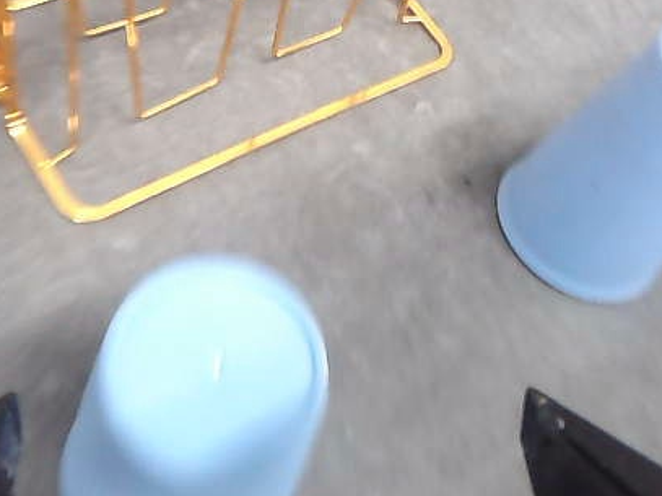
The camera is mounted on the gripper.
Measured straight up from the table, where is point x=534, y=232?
It's 1.5 cm up.
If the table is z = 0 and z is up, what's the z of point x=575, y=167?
It's 5.3 cm up.
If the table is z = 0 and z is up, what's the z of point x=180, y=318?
It's 11.3 cm up.
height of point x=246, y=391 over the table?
It's 11.2 cm up.
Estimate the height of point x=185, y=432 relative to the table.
It's 11.1 cm up.
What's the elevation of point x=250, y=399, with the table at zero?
Its height is 11.2 cm.
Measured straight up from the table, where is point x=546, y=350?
It's 0.0 cm up.
